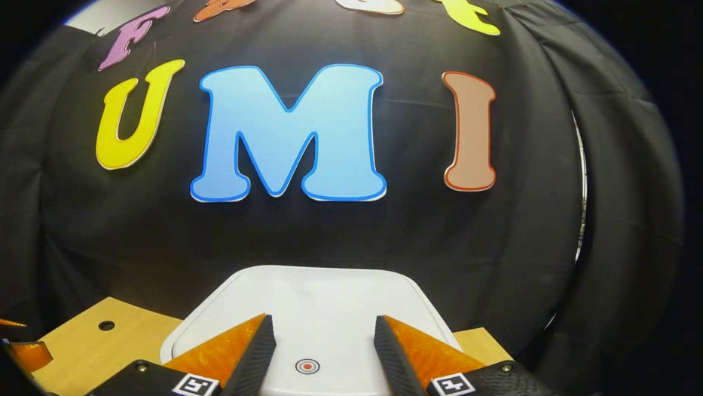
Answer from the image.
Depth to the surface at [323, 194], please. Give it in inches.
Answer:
about 16.1 in
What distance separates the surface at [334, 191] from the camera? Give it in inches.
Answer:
about 16.2 in
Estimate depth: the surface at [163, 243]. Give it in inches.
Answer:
about 14.9 in
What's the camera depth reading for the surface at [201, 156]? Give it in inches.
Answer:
about 14.9 in
